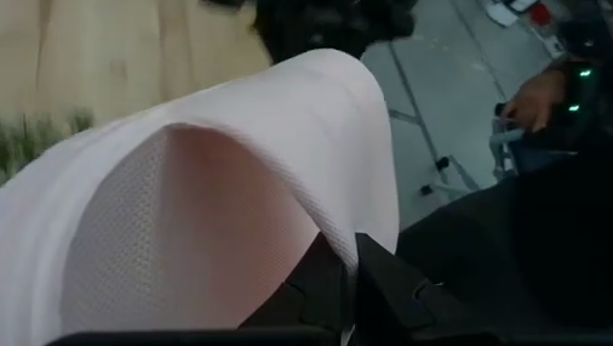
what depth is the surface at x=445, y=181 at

2326 mm

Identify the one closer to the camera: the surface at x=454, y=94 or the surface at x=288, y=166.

The surface at x=288, y=166

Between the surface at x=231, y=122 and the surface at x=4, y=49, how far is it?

467 mm

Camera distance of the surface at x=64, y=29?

473 mm

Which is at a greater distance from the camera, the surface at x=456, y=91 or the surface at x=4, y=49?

The surface at x=456, y=91

